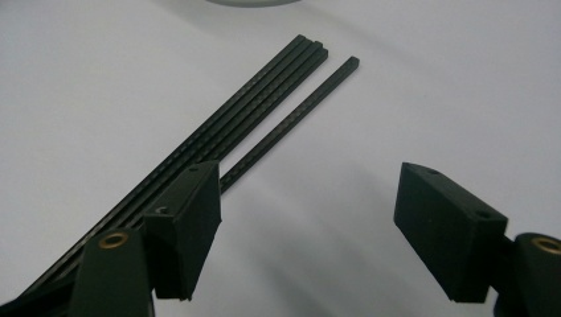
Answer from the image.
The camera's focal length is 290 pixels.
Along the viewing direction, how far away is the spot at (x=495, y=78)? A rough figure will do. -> It's about 17 centimetres away.
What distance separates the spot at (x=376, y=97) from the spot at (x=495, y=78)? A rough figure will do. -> Best guess: 7 centimetres.
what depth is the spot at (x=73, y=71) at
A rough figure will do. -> 20 centimetres from the camera.
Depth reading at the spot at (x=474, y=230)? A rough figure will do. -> The spot at (x=474, y=230) sits about 6 centimetres away.
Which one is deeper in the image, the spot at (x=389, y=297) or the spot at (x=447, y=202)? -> The spot at (x=389, y=297) sits farther back.
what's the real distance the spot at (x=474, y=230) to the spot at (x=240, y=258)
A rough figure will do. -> Roughly 9 centimetres in a straight line.
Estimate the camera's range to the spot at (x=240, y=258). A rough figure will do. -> 13 centimetres.
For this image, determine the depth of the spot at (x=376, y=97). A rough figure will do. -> The spot at (x=376, y=97) sits about 17 centimetres away.
